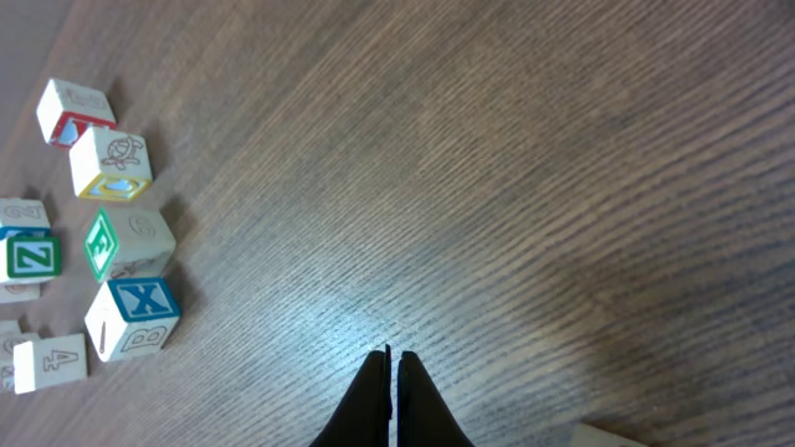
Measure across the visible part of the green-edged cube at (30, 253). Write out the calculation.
Actual size ≈ 3.2 cm
Edges: (30, 237), (30, 282)
Size in pixels = 282 - 237 = 45 px
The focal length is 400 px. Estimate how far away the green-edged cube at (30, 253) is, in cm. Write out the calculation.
Distance = focal length * actual size / size in pixels = 400 * 3.2 / 45 = 28.4 cm
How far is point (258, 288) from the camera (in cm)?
18.6
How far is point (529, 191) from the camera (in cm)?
12.6
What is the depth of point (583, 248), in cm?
11.8
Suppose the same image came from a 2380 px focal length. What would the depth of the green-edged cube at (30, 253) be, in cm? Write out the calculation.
Distance = focal length * actual size / size in pixels = 2380 * 3.2 / 45 = 169.2 cm
